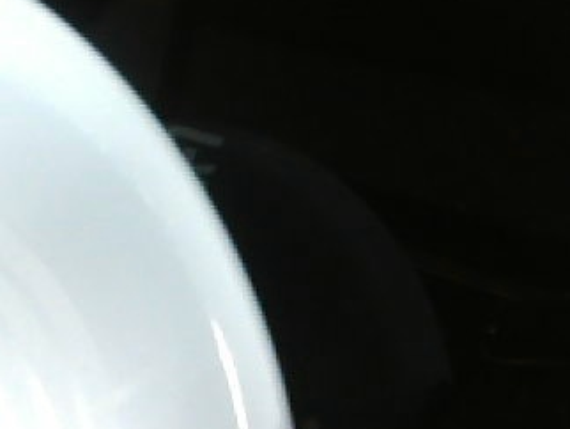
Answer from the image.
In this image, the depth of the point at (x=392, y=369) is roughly 6.4 in.
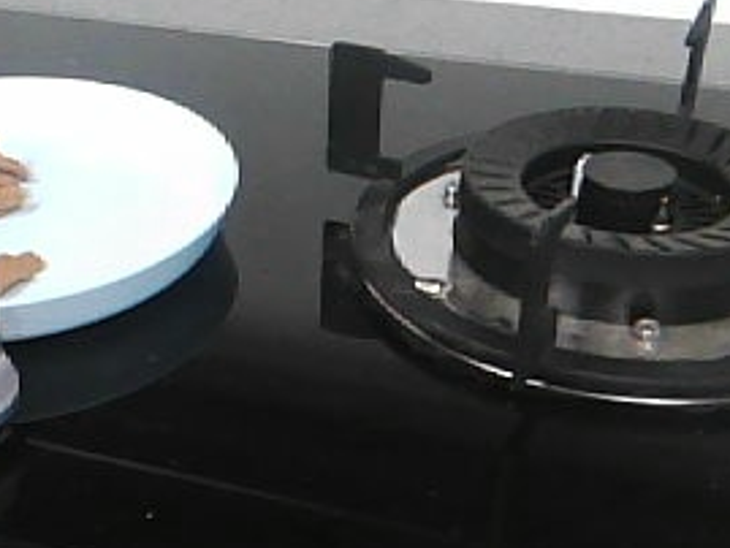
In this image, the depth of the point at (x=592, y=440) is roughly 15.4 in.
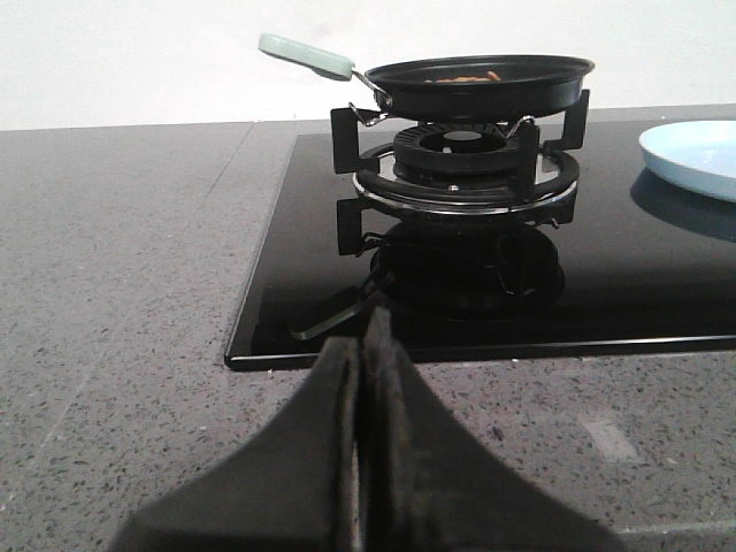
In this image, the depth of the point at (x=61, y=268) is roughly 13.7 in.
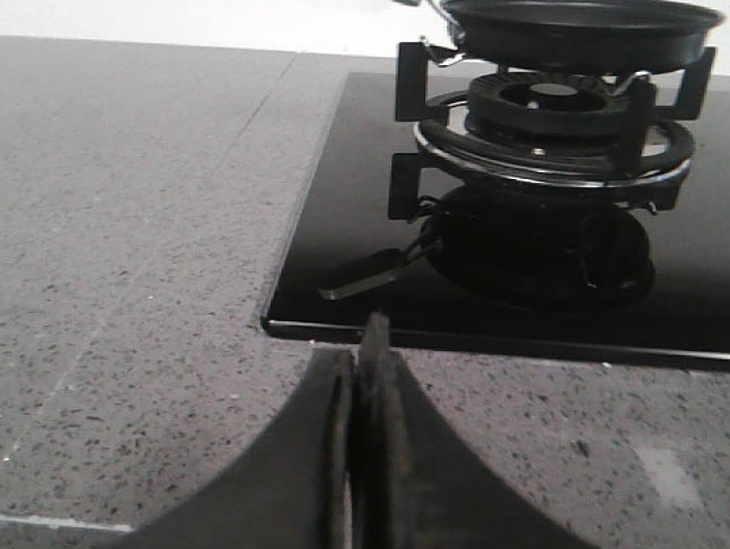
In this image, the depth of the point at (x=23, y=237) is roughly 12.2 in.
